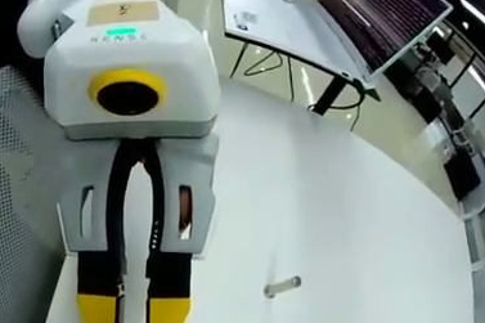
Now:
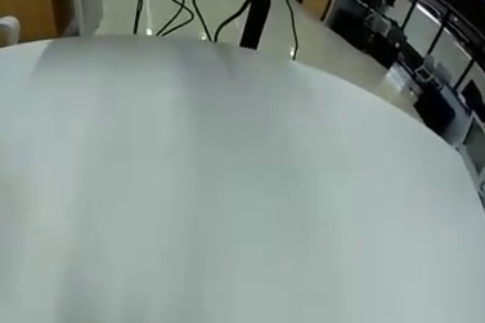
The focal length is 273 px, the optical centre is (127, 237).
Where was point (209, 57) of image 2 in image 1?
[305, 123]
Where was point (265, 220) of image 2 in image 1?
[325, 237]
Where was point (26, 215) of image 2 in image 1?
[217, 205]
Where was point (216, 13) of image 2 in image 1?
hidden
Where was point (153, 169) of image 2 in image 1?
[279, 196]
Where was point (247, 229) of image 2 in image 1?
[317, 239]
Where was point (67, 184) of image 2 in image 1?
[238, 193]
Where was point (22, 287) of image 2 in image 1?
[218, 245]
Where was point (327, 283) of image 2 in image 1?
[348, 277]
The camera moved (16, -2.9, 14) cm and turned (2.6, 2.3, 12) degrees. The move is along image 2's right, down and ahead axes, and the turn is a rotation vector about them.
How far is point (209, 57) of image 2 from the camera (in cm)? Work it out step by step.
Same point in image 1: (305, 123)
Lens distortion: too large to triangulate
Depth by eye: about 27.2 cm
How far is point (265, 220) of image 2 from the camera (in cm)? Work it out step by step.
Same point in image 1: (325, 237)
Lens distortion: too large to triangulate
Depth by eye: about 18.2 cm
